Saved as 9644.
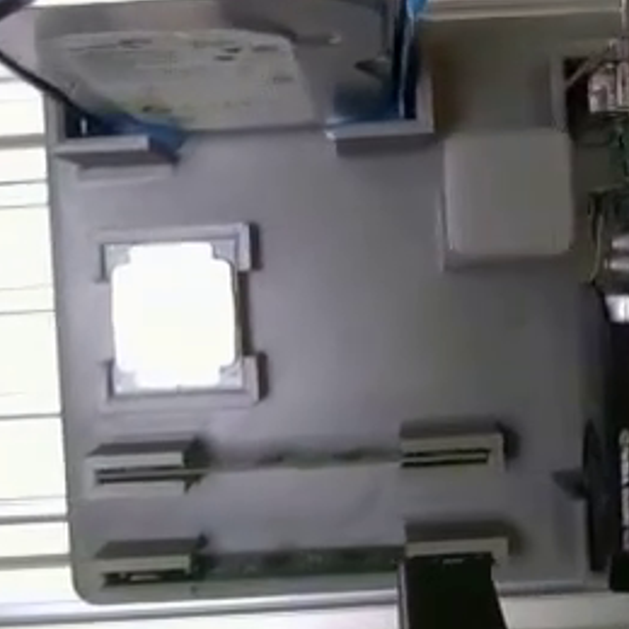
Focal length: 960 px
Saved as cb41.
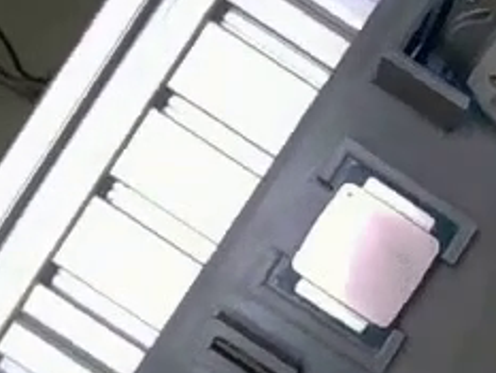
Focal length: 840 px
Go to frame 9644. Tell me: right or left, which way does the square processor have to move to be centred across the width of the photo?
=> right
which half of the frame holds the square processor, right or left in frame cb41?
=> right
